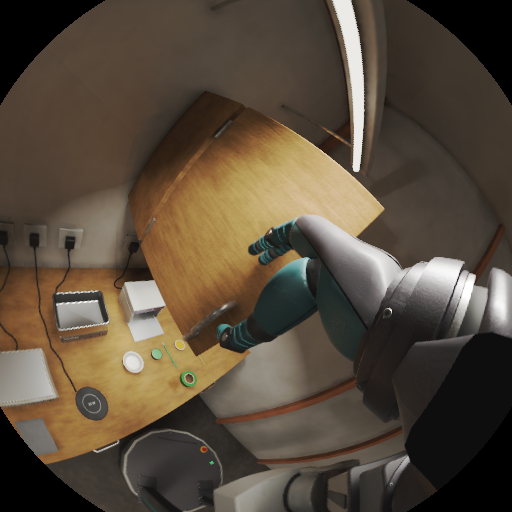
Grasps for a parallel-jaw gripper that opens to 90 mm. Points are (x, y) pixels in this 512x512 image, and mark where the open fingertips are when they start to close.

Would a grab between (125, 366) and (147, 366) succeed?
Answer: No

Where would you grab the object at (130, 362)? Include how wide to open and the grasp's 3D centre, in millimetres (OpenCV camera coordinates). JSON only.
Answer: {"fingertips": [[122, 353], [142, 372]], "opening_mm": 89, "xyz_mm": [-390, 338, 397]}

